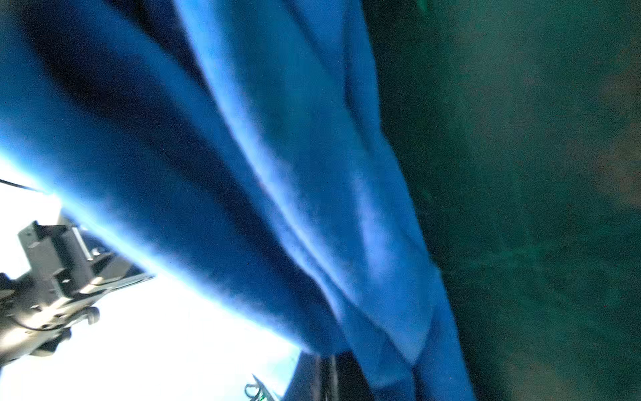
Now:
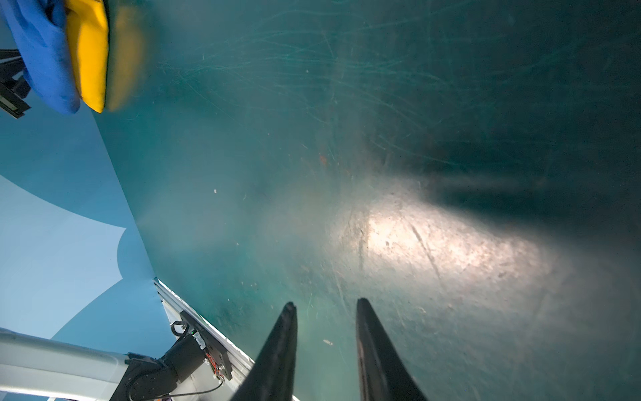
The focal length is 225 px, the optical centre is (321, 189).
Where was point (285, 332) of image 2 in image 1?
on the gripper
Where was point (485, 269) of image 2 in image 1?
out of view
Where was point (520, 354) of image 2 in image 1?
out of view
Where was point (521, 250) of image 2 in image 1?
out of view
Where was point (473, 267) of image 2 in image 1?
out of view
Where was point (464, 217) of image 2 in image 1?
out of view
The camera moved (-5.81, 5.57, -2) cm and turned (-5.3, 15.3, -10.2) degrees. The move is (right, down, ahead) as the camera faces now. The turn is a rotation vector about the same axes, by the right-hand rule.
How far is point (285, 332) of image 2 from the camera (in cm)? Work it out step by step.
Same point in image 1: it moves with the camera, so can't triangulate
Estimated depth ~ 7.9 cm
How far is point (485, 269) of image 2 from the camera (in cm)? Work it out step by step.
Same point in image 1: out of view, so can't triangulate
Estimated depth ~ 10.7 cm
